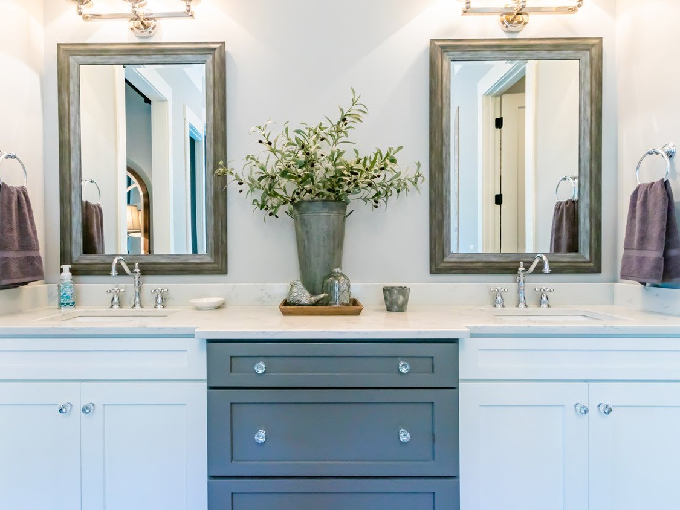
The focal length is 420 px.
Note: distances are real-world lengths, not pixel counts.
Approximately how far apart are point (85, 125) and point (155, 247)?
0.60 metres

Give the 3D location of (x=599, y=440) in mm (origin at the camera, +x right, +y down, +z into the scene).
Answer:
(779, 560, 1328)

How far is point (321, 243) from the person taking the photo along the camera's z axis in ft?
5.44

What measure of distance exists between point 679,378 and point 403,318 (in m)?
0.83

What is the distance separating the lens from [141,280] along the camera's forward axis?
1752mm

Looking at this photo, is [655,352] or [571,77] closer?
[655,352]

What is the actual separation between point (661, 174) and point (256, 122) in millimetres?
1538

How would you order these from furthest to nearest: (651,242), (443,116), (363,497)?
(443,116)
(651,242)
(363,497)

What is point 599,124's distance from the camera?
6.05 ft

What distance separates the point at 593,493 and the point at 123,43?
7.77 feet

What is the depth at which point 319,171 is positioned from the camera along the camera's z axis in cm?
174

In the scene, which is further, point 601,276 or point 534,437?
point 601,276

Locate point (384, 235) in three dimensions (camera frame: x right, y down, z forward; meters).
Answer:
(0.18, -0.08, 1.82)

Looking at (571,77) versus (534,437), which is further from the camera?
(571,77)

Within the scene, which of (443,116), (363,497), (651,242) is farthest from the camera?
(443,116)

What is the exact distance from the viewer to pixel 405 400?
49.9 inches

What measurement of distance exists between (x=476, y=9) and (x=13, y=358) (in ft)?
6.96

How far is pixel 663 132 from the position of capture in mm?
1589

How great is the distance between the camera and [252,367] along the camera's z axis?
1.26 metres

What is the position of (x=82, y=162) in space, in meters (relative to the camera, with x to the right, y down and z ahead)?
(-1.11, -0.40, 1.76)

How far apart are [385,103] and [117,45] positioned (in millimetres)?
1159

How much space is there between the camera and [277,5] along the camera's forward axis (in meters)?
1.77

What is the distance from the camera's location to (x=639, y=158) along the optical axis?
1.71m
